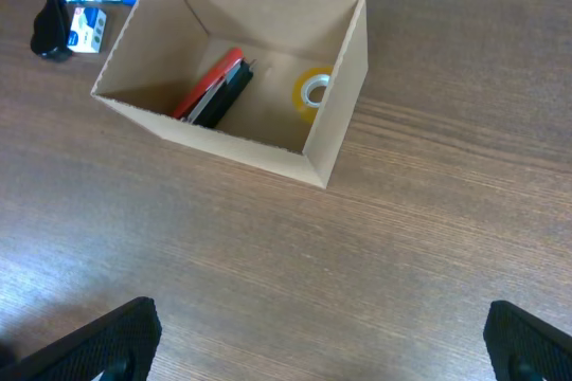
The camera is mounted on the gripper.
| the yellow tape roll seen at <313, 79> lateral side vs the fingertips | left |
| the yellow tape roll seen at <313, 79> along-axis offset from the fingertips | 28.6cm |
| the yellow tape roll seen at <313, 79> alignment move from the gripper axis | left by 1.2cm, then up by 2.8cm |
